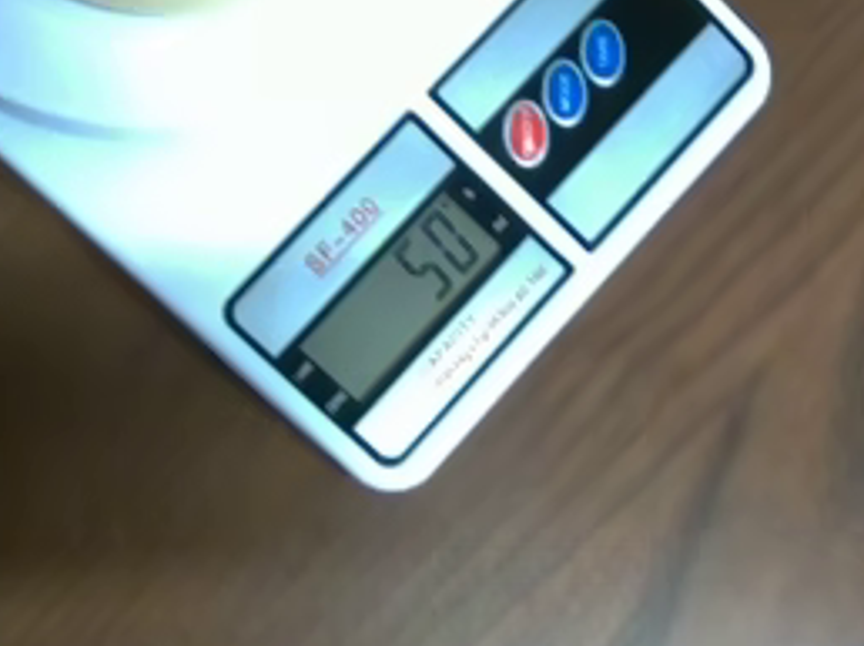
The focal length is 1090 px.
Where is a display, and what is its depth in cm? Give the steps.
Location: (437, 259)
Opposite edges: (330, 374), (475, 220)
Size in pixels = √((475 − 330)² + (374 − 220)²) = 212 px
Actual size ≈ 5.1 cm
Distance from the camera = focal length × actual size / size in pixels = 1090 × 5.1 / 212 = 26.2 cm
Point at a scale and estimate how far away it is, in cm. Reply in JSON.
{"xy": [370, 155], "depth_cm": 26.0}
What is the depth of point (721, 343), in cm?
28.6
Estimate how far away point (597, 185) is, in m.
0.27
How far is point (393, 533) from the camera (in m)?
0.27
